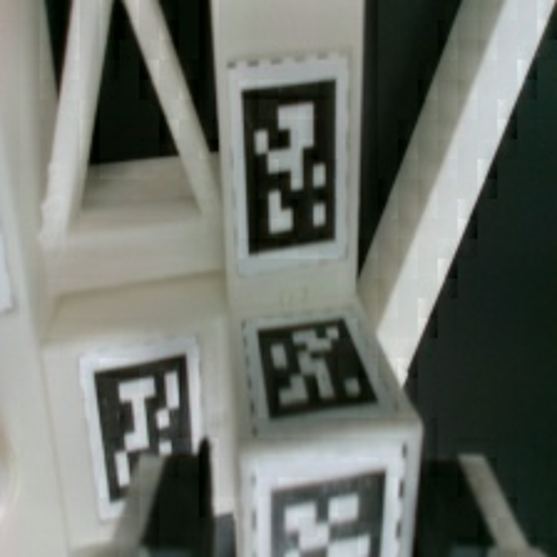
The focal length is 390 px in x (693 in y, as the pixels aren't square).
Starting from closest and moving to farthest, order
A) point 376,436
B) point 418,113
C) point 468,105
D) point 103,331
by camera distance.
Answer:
point 376,436 < point 103,331 < point 468,105 < point 418,113

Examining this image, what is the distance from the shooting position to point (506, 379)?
23.7cm

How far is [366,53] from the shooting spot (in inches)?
7.17

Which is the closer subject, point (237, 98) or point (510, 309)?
point (237, 98)

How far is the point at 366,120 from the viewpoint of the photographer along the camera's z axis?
0.19m

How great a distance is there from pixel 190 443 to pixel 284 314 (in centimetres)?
3.0

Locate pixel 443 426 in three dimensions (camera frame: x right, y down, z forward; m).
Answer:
(0.097, 0.051, 0.236)

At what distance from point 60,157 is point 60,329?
0.069ft

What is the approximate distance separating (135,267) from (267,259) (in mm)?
32

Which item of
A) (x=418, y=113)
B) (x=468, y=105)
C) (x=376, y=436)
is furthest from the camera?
(x=418, y=113)

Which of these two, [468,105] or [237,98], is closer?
[237,98]

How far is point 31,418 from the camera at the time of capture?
0.285 feet

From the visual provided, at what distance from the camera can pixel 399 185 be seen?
193mm

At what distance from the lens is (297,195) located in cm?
8.5

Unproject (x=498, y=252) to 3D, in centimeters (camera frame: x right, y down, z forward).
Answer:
(11.9, -0.7, 21.7)

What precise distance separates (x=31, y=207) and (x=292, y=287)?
56 mm

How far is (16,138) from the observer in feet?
0.26

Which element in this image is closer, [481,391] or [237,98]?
[237,98]

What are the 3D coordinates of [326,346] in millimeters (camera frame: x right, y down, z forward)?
(9, 8, 81)

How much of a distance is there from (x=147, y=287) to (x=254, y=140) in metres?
0.03

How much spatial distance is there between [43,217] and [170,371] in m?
0.03

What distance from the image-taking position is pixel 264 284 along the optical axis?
0.288 feet

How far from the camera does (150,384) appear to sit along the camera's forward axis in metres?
0.09
